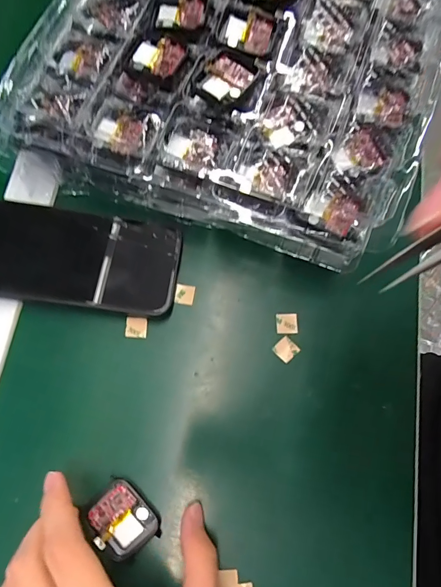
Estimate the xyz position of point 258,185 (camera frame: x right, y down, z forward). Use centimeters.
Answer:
(2.3, -6.4, 27.5)

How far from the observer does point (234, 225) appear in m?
0.290

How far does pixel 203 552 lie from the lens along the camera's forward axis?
0.190 meters

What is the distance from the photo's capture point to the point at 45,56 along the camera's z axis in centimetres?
31.2

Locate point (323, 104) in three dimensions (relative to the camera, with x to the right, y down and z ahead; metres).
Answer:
(0.071, -0.124, 0.309)

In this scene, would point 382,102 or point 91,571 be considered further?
point 382,102

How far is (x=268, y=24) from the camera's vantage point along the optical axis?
329 mm

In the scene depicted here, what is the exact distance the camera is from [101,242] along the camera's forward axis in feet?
0.971

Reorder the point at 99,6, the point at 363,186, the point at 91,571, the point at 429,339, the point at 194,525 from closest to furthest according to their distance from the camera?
the point at 91,571
the point at 194,525
the point at 363,186
the point at 99,6
the point at 429,339

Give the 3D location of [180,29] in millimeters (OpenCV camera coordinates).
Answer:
(-32, -181, 322)

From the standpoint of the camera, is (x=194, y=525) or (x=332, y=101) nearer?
(x=194, y=525)

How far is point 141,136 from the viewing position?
0.286m

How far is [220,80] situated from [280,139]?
58 millimetres

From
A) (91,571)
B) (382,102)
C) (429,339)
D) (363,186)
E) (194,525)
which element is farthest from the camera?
(429,339)

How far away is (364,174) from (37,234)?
0.242m

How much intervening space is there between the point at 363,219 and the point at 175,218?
134mm

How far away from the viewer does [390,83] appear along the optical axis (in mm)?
321

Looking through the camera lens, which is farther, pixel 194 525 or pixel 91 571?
pixel 194 525

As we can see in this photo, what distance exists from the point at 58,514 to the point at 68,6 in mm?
367

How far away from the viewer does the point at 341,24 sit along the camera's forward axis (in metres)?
0.341

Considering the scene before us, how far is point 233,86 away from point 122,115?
0.080 metres

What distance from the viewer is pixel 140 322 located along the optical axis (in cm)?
27.8

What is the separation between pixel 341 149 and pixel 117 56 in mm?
179
